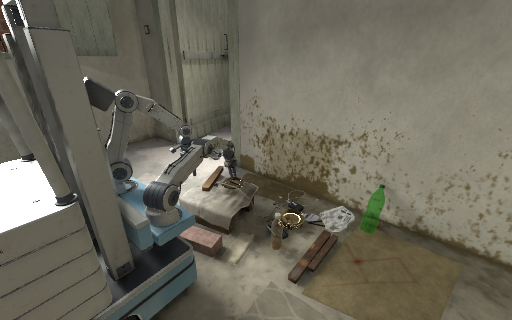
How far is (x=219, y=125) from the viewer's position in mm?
3395

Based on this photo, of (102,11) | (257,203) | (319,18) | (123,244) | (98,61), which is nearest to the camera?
(123,244)

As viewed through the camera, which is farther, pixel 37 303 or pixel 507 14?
pixel 507 14

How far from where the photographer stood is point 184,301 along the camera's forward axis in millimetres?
1013

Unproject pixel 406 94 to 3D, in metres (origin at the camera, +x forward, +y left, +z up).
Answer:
(1.237, -0.805, 0.350)

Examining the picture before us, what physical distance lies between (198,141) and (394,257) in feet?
3.933

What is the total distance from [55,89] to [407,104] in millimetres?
1486

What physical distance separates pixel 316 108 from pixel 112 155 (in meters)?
1.231

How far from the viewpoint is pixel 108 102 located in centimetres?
76.0

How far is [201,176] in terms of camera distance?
6.814 feet

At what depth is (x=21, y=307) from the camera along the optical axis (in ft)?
1.892

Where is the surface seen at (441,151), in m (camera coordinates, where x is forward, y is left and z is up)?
(1.219, -0.979, 0.045)

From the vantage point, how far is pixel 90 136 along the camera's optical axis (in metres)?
0.670

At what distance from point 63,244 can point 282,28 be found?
1.603 metres

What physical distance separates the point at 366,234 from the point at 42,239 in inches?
58.41

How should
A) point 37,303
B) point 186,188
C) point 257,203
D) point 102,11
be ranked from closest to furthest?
point 37,303 < point 257,203 < point 186,188 < point 102,11

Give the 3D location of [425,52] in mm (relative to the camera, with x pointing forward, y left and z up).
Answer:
(1136, -833, 528)

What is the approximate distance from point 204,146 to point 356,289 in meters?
0.972

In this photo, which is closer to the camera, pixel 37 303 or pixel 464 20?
pixel 37 303

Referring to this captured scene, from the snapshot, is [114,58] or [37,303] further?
[114,58]

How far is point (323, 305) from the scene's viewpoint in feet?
3.288

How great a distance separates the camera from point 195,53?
8.794 ft

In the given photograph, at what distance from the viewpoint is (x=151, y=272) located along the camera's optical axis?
0.889 meters
